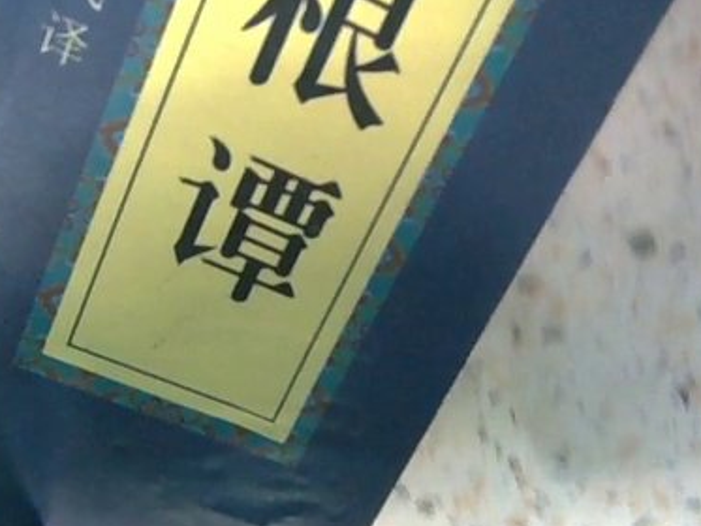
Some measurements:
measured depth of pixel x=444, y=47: 3.2 in
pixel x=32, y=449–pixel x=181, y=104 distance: 1.8 in
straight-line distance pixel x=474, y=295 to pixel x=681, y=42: 1.5 in
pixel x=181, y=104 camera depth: 3.1 in
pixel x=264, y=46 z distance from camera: 3.1 in
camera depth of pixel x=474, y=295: 3.7 in
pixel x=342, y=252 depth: 3.4 in
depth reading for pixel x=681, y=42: 3.6 in
